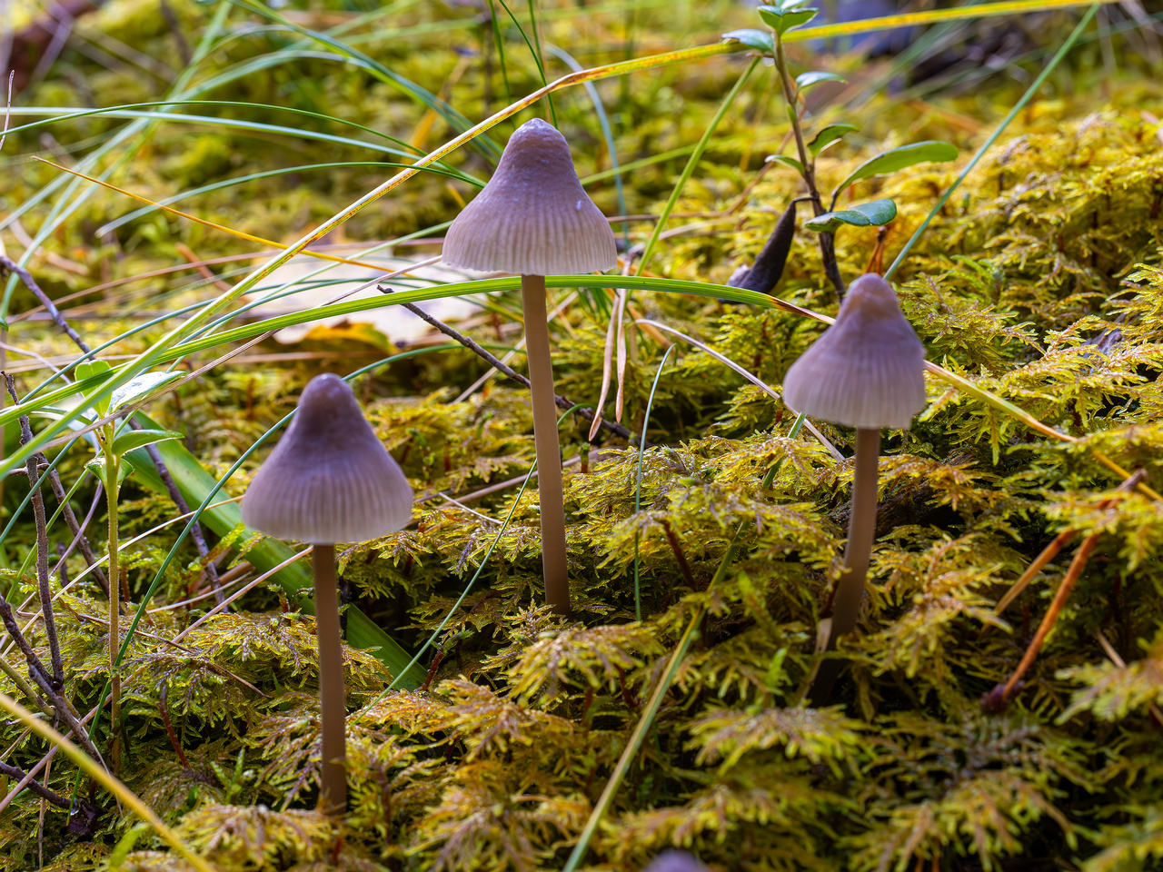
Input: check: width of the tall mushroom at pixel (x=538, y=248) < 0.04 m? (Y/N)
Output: Y
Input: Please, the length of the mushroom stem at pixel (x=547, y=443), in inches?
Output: about 1.6 in
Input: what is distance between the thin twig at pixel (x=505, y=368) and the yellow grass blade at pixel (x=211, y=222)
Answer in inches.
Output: about 2.3 in
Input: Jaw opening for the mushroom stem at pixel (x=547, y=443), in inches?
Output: about 0.1 in
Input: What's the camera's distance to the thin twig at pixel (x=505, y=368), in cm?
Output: about 15.5 cm
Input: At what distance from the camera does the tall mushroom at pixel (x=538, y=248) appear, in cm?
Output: about 11.9 cm
